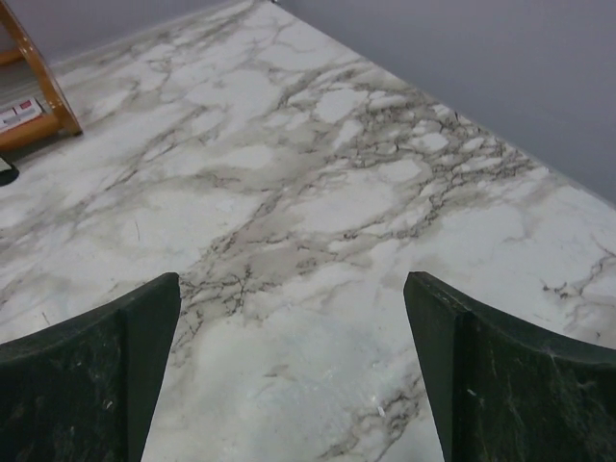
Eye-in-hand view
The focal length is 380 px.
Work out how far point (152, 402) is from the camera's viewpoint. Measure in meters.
0.121 m.
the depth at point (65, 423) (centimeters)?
7.8 cm.
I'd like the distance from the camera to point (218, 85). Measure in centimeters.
39.3 cm.
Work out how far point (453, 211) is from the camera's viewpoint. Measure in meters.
0.270 m.
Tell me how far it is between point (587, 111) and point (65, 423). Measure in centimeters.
34.8 cm.
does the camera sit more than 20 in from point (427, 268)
No.
